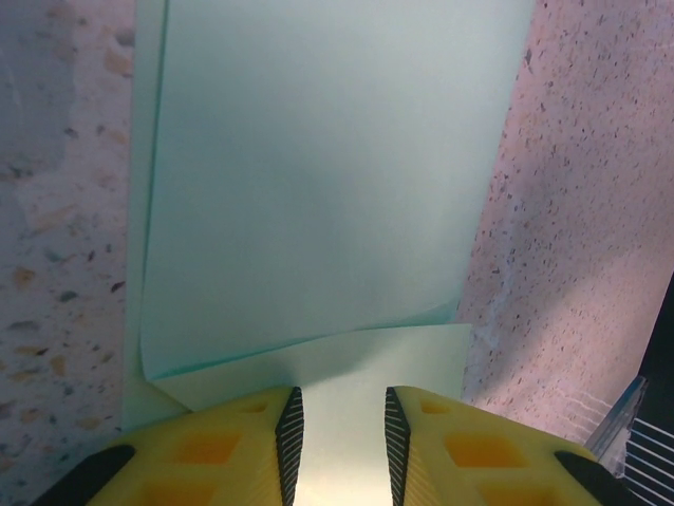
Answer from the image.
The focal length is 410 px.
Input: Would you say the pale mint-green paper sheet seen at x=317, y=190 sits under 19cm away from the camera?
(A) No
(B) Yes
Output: B
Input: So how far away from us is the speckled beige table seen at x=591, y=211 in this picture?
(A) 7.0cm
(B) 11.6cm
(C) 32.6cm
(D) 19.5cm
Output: D
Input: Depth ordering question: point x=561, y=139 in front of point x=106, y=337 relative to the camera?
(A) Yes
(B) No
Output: B
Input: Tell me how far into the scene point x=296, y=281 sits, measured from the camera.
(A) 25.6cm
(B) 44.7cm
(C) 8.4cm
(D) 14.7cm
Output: C
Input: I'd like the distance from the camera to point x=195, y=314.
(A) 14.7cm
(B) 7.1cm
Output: B
